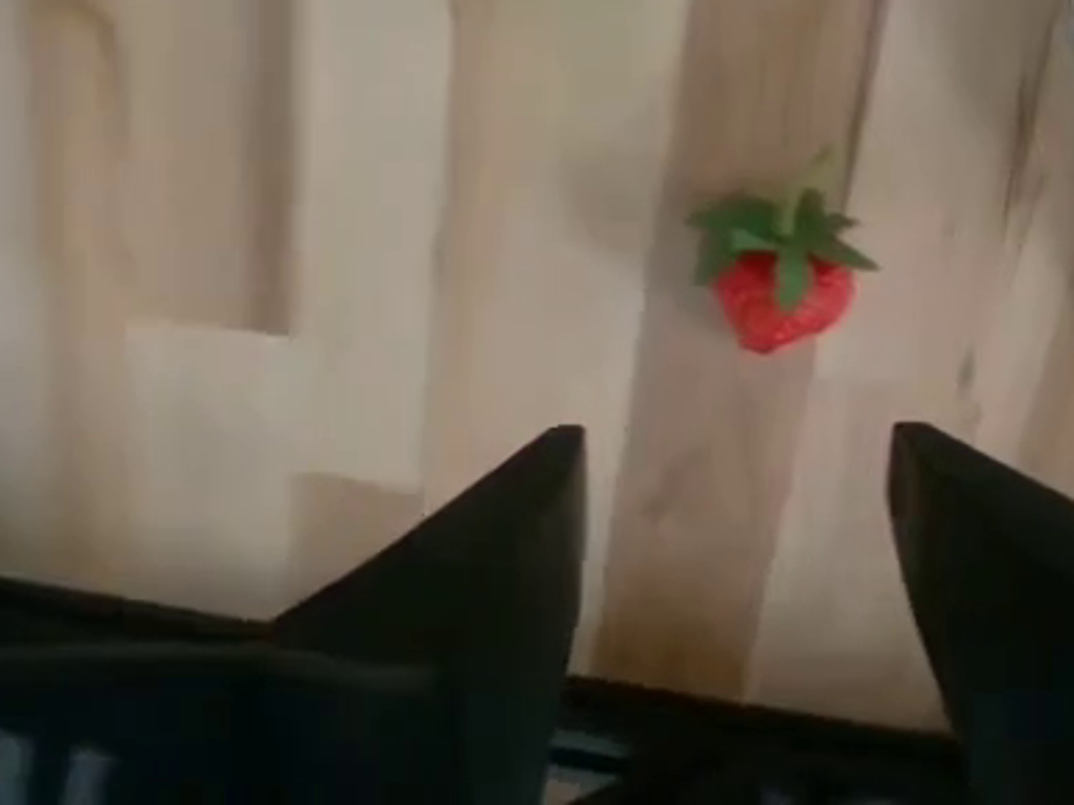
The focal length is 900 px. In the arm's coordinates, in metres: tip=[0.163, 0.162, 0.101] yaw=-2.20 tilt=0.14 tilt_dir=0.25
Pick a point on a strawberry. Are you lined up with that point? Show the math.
Strawberry: at (783, 281)
Where the gripper would land: (758, 290)
Error right in the picture ≈ 0.005 m
Error up in the picture ≈ 0.002 m
Picture right, in the arm's axes = (cos(yaw), sin(yaw)) = (cos(-2.20), sin(-2.20)) = (-0.589, -0.808)
Picture up, in the arm's axes = (-sin(yaw), cos(yaw)) = (0.808, -0.589)
Move = error right × picture right + error up × picture up = 0.005 × (-0.589, -0.808) + 0.002 × (0.808, -0.589) = (-0.001, -0.005) m
Goal = tip + move = (0.163, 0.162) + (-0.001, -0.005) = (0.162, 0.157) m
Distance to move = √((-0.001)² + (-0.005)²) = 0.005 m
Lined up (within 0.02 m)? 0.005 < 0.02, so yes
